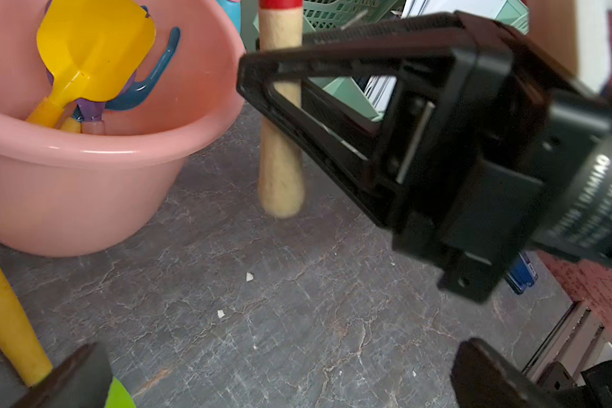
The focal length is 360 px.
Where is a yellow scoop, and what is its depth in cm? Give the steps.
Pixel: (98, 31)
Endpoints: (37, 33), (130, 75)
Size in the image = sqrt((130 - 37)**2 + (75 - 33)**2) = 102 px
Physical size ~ 7.4 cm
Depth = focal length * physical size / size in the image = 360 * 7.4 / 102 = 26.1 cm
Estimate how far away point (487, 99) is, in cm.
10.3
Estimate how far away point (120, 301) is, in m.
0.31
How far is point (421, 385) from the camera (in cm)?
40.5
